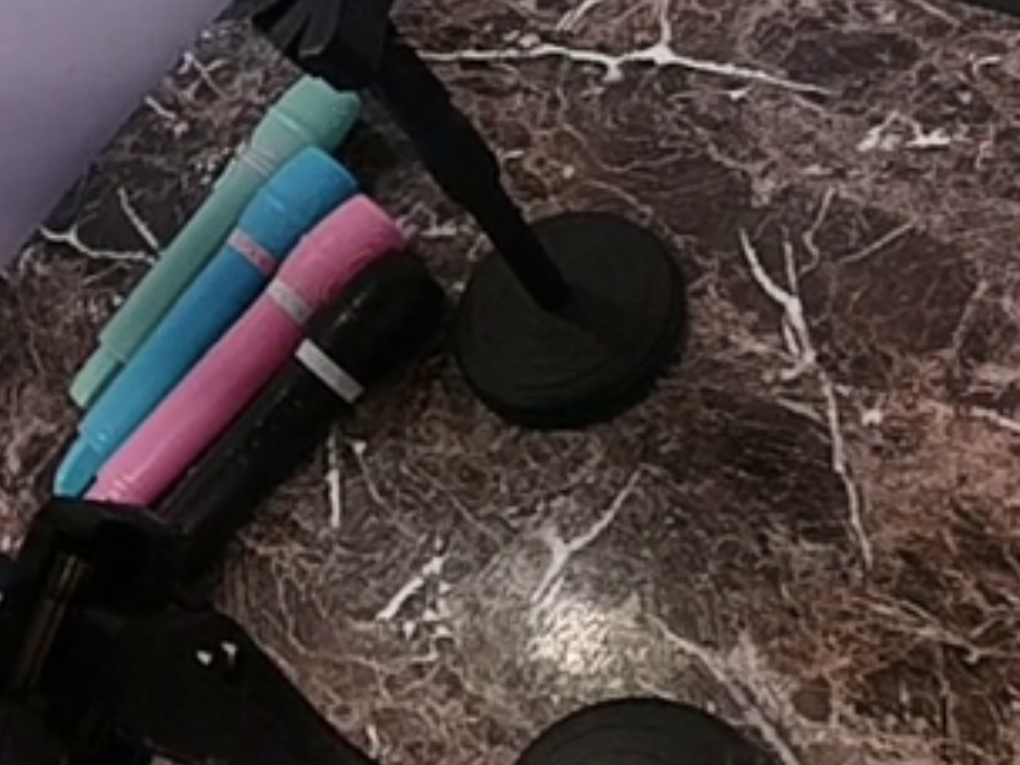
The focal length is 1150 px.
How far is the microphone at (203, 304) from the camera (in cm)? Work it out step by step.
Physical span ≈ 22.5 cm
Opposite edges: (58, 467), (334, 160)
Apparent span = √((334 - 58)² + (467 - 160)²) = 413 px
Depth = focal length · physical span / apparent span = 1150 · 22.5 / 413 = 62.7 cm
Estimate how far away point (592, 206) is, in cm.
56.6
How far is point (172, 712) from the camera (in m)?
0.212
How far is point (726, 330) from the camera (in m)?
0.494
